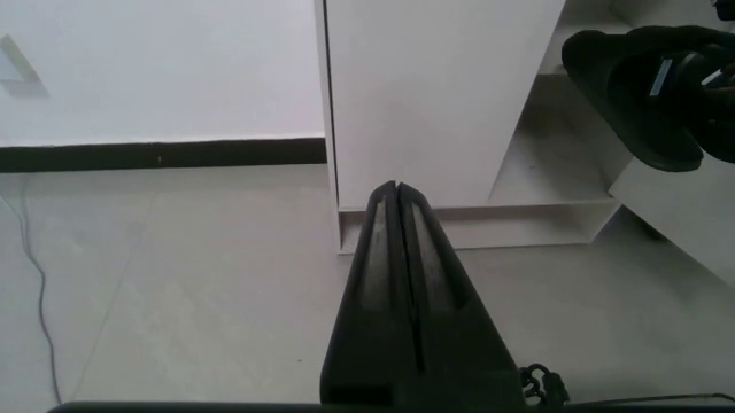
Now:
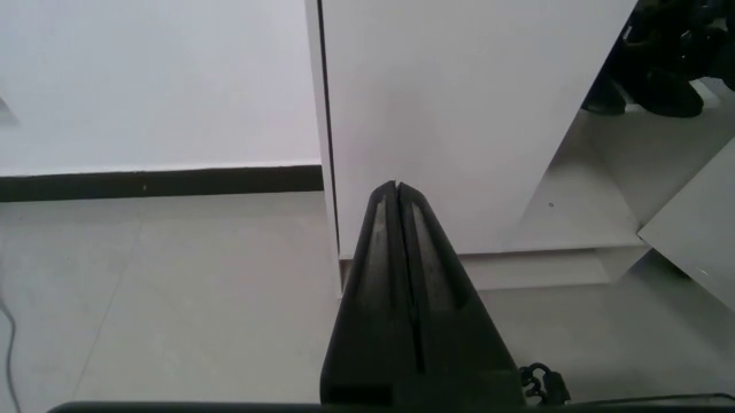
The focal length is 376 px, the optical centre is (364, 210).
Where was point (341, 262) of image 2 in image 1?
[340, 214]
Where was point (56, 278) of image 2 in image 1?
[80, 238]
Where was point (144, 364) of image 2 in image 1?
[163, 310]
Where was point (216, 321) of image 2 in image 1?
[227, 274]
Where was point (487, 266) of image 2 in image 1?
[474, 227]
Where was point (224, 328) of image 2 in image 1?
[235, 280]
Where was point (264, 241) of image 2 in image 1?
[270, 206]
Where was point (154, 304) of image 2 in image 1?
[170, 260]
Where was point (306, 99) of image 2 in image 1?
[309, 73]
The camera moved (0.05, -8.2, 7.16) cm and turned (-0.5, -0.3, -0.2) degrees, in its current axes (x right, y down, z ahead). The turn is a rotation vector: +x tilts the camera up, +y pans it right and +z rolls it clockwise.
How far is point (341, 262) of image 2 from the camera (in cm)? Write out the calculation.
In image 1: (340, 214)
Lens distortion: small
Corrected for the turn = (340, 214) rotated by (0.5, 0.3, 0.2) degrees = (342, 211)
Parallax in y = 211 - 262 = -51 px
Pixels from centre = 211 - 210 = 1 px
Depth = (focal length * move down - pixels from centre * move ahead) / parallax = (376 * (-8.2) - 1 * 7.16) / (-51) = (-3083.2 - 7.16) / (-51) = -3090.36 / (-51) = 60.6 cm
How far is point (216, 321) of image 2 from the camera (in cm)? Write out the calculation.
In image 1: (227, 274)
Lens distortion: small
Corrected for the turn = (227, 274) rotated by (0.5, 0.3, 0.2) degrees = (229, 270)
Parallax in y = 270 - 321 = -51 px
Pixels from centre = 270 - 210 = 60 px
Depth = (focal length * move down - pixels from centre * move ahead) / parallax = (376 * (-8.2) - 60 * 7.16) / (-51) = (-3083.2 - 429.6) / (-51) = -3512.8 / (-51) = 68.9 cm
